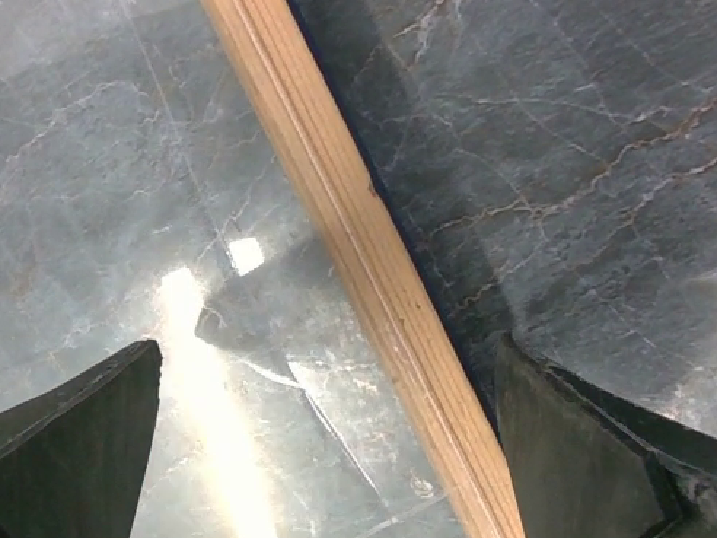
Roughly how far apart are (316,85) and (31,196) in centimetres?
11.2

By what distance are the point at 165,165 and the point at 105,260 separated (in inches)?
1.62

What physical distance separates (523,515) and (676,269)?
6.4 centimetres

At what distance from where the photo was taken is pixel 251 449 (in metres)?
0.200

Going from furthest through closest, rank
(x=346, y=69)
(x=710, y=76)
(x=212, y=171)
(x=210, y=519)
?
(x=210, y=519) > (x=212, y=171) > (x=346, y=69) > (x=710, y=76)

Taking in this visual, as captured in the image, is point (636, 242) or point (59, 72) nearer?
point (636, 242)

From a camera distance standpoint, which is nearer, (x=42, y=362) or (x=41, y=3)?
(x=41, y=3)

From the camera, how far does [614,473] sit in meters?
0.086

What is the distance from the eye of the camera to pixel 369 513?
0.191 m

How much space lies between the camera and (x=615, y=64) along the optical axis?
0.443ft

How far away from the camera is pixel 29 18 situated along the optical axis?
0.594 feet

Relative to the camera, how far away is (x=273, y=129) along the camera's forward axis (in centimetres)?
15.3

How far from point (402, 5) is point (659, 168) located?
67 millimetres

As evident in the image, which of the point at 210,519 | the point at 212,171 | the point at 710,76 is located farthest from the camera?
the point at 210,519

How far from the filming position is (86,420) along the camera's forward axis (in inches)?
3.95

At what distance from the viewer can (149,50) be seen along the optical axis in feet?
0.561

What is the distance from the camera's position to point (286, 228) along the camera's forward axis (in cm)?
17.2

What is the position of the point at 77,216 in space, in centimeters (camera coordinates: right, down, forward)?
(-8.9, -1.7, 19.7)

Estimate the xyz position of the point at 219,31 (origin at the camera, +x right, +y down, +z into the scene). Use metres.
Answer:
(-0.034, -0.058, 0.153)

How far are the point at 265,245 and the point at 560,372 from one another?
0.090m

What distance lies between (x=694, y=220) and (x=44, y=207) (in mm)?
185

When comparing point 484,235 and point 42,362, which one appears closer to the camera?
point 484,235

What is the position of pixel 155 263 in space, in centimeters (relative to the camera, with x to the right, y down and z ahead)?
(-6.3, -0.2, 19.1)
